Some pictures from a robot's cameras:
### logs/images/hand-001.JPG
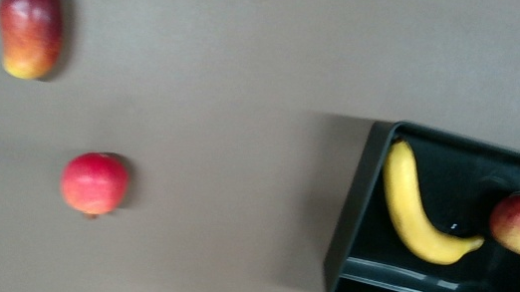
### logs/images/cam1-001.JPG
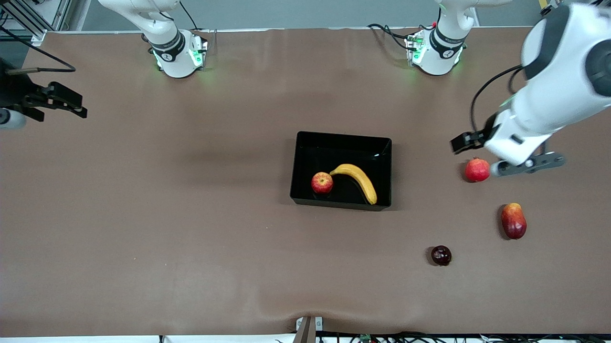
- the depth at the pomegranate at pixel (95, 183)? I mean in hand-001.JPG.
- Looking through the camera, the pomegranate at pixel (95, 183) is about 465 millimetres away.
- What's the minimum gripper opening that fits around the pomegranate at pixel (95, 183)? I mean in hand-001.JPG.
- The estimated width of the pomegranate at pixel (95, 183) is 82 millimetres.
